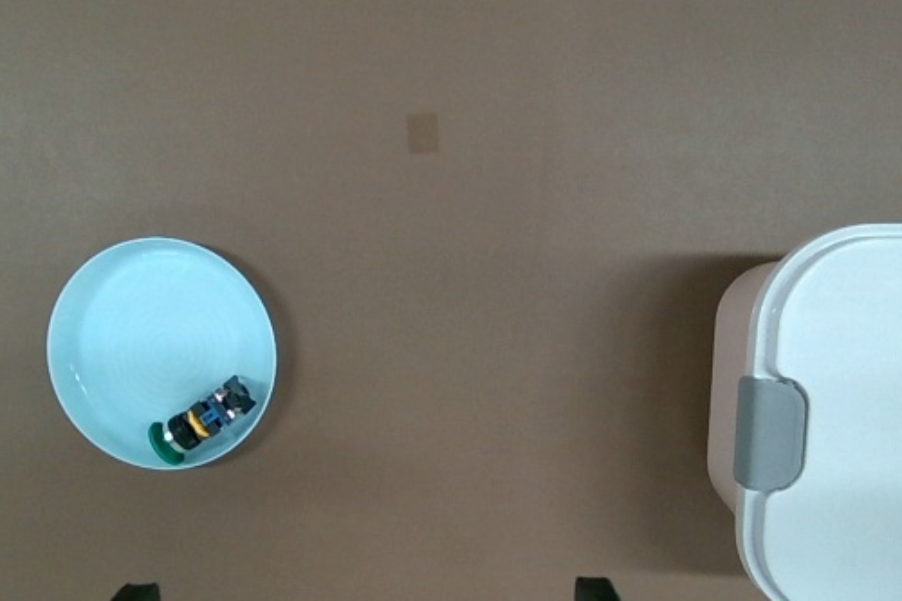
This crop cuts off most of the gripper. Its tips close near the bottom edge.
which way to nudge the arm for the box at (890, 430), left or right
right
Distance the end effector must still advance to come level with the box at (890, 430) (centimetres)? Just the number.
22.3
